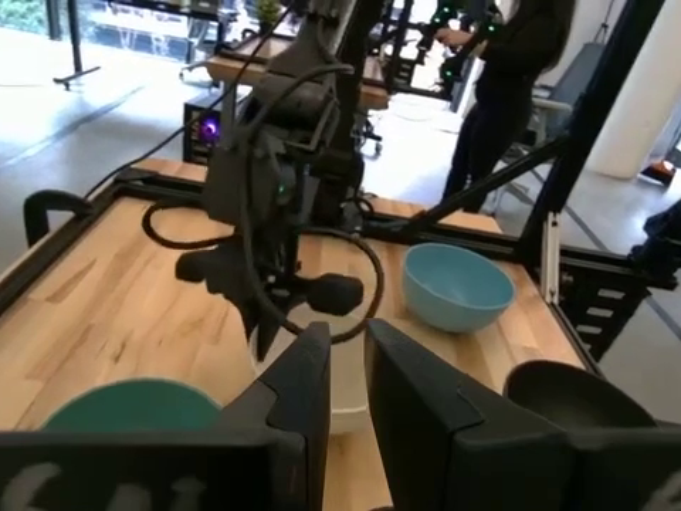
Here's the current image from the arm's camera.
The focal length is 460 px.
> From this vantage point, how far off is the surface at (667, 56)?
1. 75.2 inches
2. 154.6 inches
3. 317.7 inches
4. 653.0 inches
2
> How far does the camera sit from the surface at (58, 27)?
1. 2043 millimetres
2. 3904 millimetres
2
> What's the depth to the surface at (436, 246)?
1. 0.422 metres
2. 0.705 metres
2
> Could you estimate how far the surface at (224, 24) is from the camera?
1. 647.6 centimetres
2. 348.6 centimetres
2
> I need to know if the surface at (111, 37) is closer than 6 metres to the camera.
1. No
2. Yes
2
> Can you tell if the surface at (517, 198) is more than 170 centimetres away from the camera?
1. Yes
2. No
1
